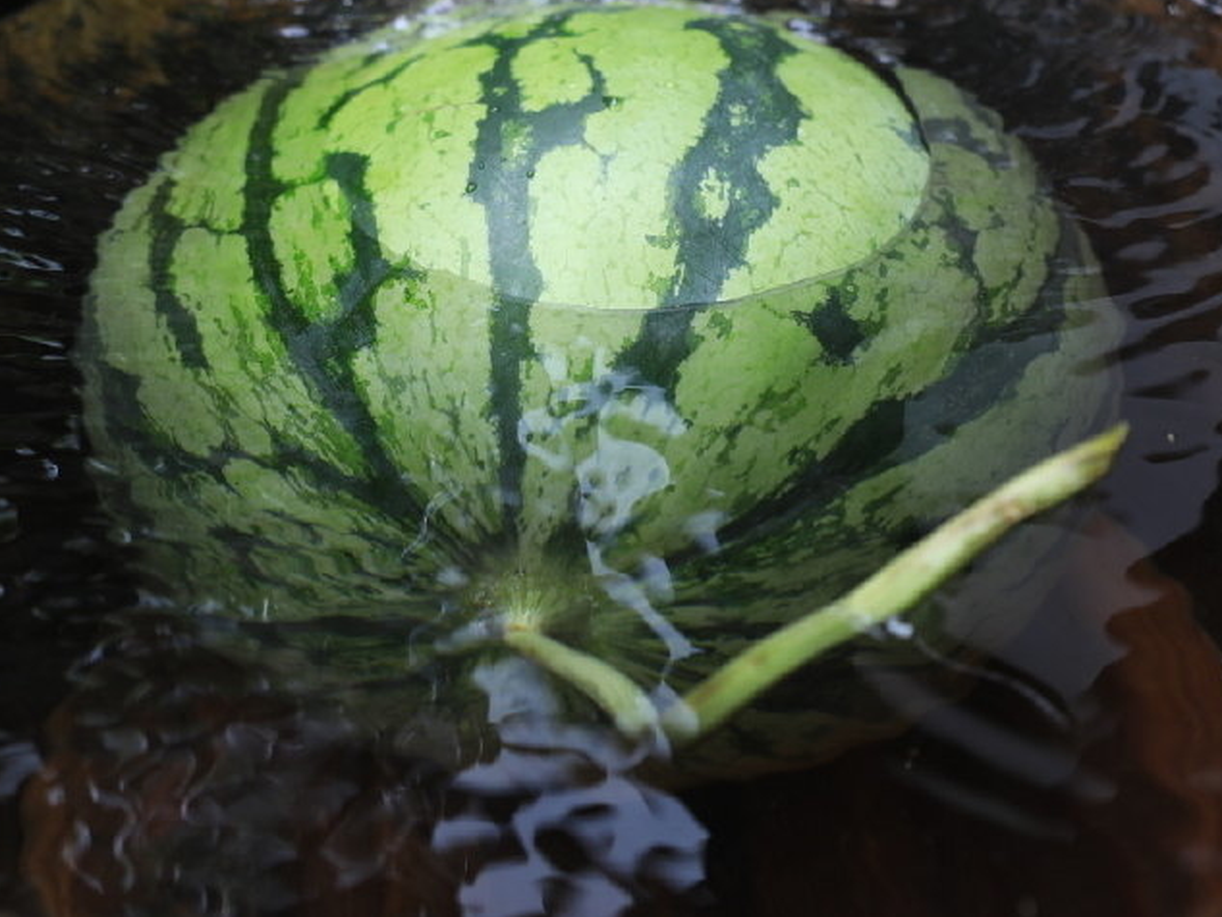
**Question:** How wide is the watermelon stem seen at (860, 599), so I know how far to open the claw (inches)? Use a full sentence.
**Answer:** For the watermelon stem seen at (860, 599), the width is 0.3 in.

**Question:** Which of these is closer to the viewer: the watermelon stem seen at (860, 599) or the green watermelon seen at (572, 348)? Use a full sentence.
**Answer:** Of the two, the watermelon stem seen at (860, 599) and the green watermelon seen at (572, 348), the one nearest the camera is the watermelon stem.

